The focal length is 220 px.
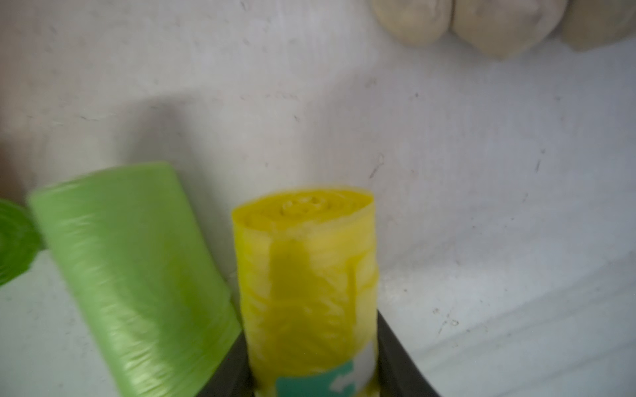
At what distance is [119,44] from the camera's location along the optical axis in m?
0.111

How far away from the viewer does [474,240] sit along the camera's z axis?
0.370 ft

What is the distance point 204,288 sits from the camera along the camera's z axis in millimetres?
106

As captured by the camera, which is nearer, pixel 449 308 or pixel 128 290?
pixel 128 290

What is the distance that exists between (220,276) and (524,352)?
0.171m

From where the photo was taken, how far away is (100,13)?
0.360 feet

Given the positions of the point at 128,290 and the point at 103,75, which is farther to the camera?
the point at 103,75

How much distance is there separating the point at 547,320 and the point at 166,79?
0.748ft

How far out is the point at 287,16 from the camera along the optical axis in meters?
0.102

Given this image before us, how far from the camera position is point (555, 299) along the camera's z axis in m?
0.114

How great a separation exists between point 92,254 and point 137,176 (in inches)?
1.23

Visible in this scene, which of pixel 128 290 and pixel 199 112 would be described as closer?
pixel 128 290

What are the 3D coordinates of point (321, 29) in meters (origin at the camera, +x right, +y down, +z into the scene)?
(0.004, -0.070, 0.102)

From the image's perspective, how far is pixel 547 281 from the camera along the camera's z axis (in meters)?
0.113

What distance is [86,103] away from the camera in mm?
118

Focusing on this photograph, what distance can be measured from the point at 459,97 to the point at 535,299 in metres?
0.105

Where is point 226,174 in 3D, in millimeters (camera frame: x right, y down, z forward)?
(-46, -10, 118)

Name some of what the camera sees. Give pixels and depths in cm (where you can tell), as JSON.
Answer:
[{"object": "green roll", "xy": [131, 275], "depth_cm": 8.8}, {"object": "yellow roll", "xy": [306, 281]}]
